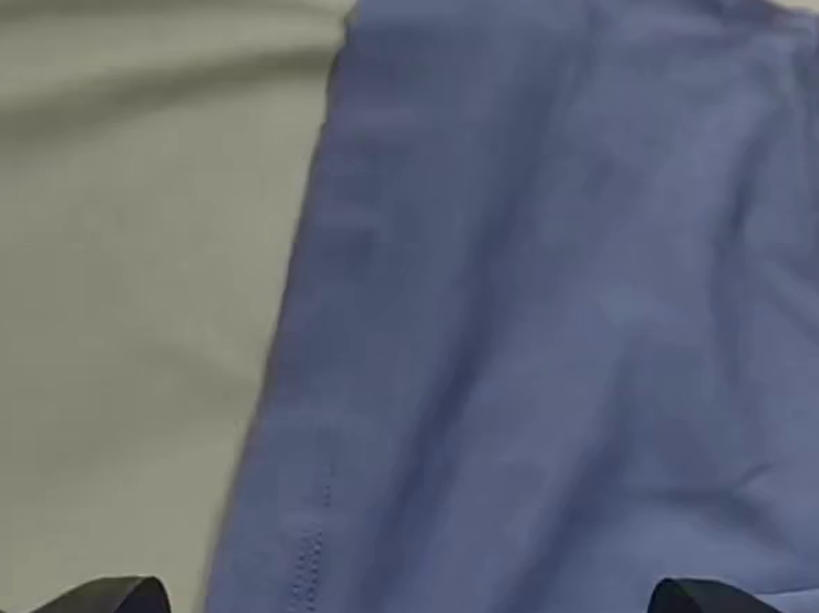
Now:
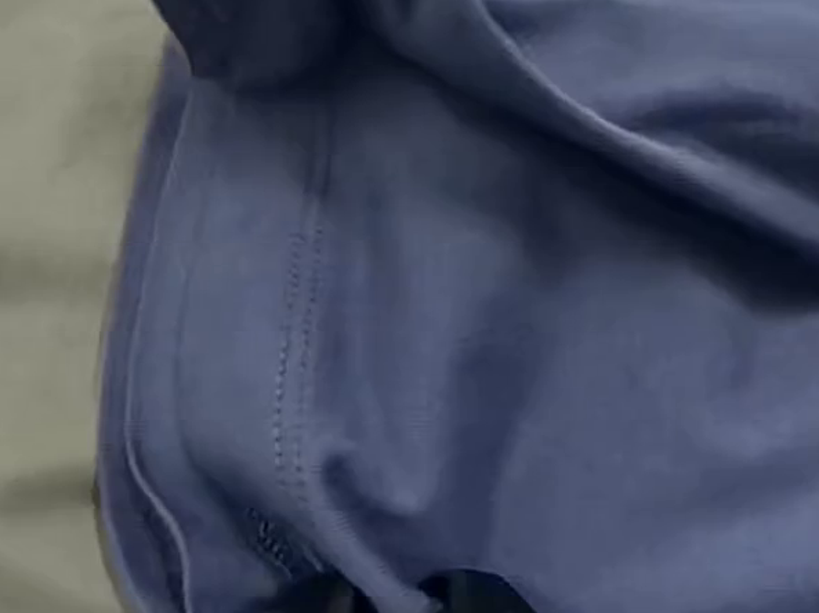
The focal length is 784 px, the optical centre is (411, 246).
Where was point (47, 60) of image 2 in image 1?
out of view
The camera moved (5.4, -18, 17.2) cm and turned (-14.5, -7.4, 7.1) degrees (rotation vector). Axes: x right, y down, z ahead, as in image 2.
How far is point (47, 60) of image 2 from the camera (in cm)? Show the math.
Match in image 1: out of view, so can't triangulate
Estimated depth ≈ 14.2 cm
